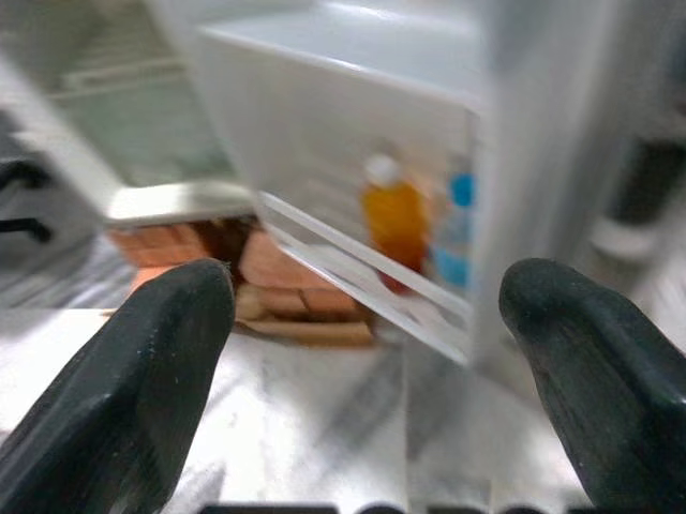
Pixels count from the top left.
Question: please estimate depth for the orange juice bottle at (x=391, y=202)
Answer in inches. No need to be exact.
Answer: 18in from the camera.

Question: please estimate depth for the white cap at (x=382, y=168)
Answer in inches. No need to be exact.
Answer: 17in from the camera.

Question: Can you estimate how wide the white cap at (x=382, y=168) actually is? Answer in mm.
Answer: My estimate is 37mm.

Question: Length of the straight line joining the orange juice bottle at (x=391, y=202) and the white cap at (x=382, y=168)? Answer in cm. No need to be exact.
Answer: 4cm

